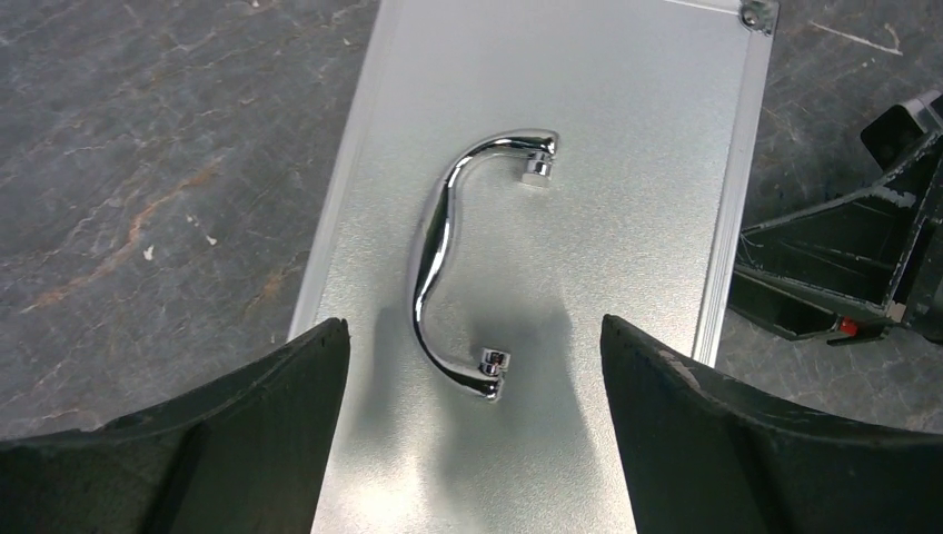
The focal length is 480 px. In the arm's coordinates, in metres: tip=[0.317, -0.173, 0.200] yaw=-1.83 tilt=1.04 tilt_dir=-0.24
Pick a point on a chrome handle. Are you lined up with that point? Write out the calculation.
Chrome handle: at (532, 144)
Where the gripper would land if it went straight down: (476, 331)
Error right in the image ≈ 0.022 m
Error up in the image ≈ 0.070 m
Image right, in the arm's axes = (cos(yaw), sin(yaw)) = (cos(-1.83), sin(-1.83)) = (-0.256, -0.967)
Image up, in the arm's axes = (-sin(yaw), cos(yaw)) = (0.967, -0.256)
Move = error right * image right + error up * image up = 0.022 * (-0.256, -0.967) + 0.070 * (0.967, -0.256) = (0.062, -0.039) m
Target = tip + move = (0.317, -0.173) + (0.062, -0.039) = (0.379, -0.212) m
Distance to move = sqrt(0.062^2 + (-0.039)^2) = 0.073 m
Lined up (within 0.02 m)? 0.073 >= 0.02, so no
